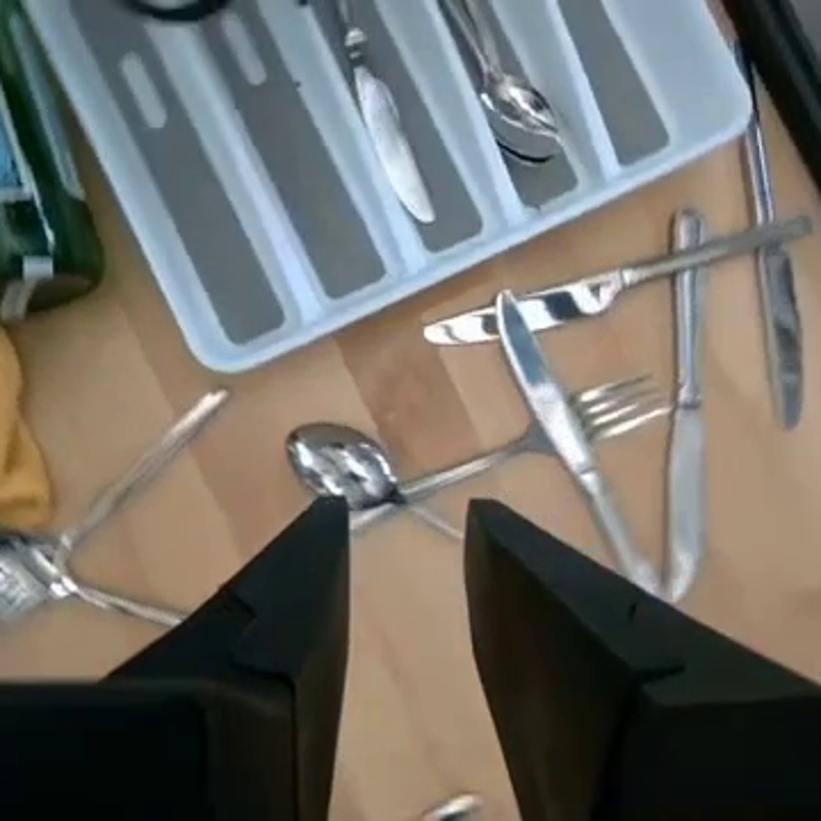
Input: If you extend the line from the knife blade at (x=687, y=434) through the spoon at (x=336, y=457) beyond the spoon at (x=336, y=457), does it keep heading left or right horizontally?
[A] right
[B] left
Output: [B]
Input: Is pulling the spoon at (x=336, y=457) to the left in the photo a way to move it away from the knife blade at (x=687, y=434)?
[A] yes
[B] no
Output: [A]
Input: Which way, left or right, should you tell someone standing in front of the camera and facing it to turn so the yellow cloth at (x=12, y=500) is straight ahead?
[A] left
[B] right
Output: [B]
